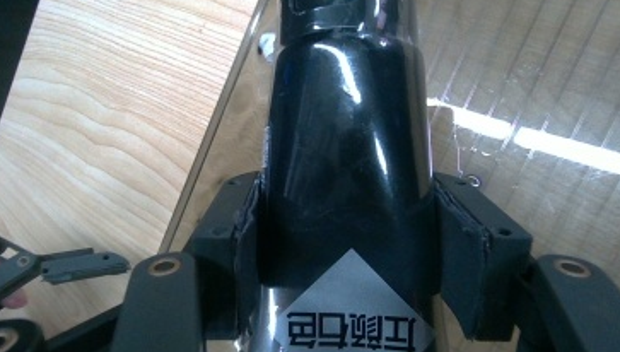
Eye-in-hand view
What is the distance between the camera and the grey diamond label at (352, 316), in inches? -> Looks like 3.0in.
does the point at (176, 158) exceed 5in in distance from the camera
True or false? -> True.
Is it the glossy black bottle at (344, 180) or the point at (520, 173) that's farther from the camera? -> The point at (520, 173), by depth.
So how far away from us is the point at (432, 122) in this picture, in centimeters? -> The depth is 16.5cm.
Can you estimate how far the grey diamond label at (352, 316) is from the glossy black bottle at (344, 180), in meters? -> That's roughly 0.028m.
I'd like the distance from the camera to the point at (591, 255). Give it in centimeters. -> Approximately 13.9cm.
